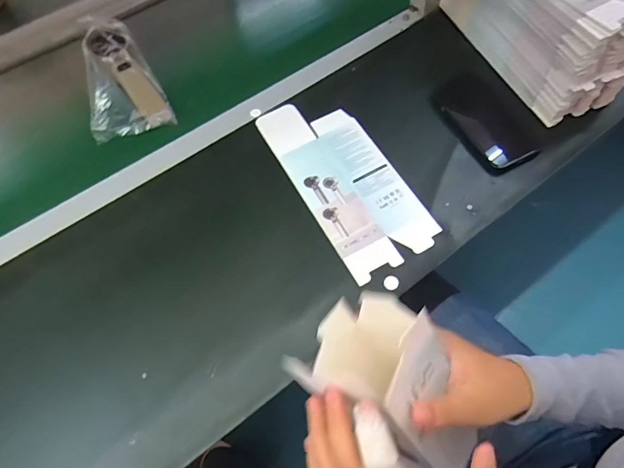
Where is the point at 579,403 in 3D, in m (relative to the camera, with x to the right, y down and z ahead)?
(0.210, 0.133, 0.313)

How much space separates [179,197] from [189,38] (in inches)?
37.16

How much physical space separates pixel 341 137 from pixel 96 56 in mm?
357

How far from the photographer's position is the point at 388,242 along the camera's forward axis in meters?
0.457

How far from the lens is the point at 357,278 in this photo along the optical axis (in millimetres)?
441

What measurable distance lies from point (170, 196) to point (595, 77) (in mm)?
515

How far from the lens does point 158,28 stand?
1.236 m

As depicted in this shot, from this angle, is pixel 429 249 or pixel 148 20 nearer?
pixel 429 249

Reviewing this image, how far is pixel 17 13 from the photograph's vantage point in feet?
3.559

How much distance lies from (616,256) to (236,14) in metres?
1.588

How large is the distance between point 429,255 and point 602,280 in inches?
60.44

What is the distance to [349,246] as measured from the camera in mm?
459

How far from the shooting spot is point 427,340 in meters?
0.266

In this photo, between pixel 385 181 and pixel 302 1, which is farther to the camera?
pixel 302 1

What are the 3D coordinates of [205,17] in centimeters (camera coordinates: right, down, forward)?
(-30.9, -63.5, 122.5)

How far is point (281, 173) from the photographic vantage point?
51.7 cm

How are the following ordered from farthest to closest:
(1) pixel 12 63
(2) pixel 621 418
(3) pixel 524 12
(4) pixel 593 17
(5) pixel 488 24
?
(1) pixel 12 63, (5) pixel 488 24, (3) pixel 524 12, (4) pixel 593 17, (2) pixel 621 418

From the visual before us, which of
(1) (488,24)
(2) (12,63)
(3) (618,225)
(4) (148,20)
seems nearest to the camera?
(1) (488,24)

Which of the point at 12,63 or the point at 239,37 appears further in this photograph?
the point at 239,37

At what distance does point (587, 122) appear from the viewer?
0.516 m

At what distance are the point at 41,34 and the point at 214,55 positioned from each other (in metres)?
0.702

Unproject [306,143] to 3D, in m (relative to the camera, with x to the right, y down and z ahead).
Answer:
(-0.006, -0.115, 0.527)

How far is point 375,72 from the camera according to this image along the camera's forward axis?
581mm
